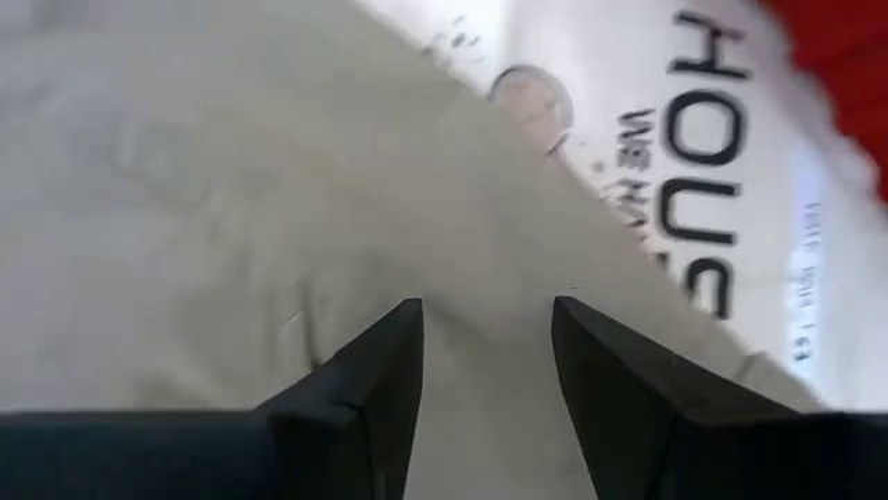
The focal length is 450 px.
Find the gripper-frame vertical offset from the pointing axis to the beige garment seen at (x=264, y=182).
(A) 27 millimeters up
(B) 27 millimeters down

(A) 27 millimeters up

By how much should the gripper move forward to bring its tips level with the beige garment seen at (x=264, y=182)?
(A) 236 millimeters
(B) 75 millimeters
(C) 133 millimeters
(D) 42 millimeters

(D) 42 millimeters

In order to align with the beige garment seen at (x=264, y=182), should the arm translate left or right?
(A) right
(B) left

(B) left

